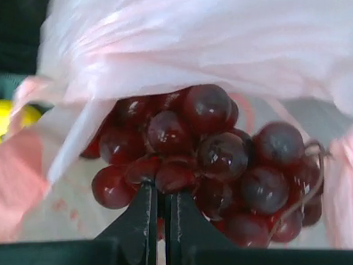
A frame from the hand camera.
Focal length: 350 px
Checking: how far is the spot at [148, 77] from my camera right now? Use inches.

5.9 inches

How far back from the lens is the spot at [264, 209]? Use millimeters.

142 millimeters

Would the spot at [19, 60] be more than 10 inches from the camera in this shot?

no

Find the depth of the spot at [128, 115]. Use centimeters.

16.2 centimeters

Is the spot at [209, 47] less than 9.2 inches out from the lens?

yes

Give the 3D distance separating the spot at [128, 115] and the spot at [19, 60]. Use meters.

0.066 meters

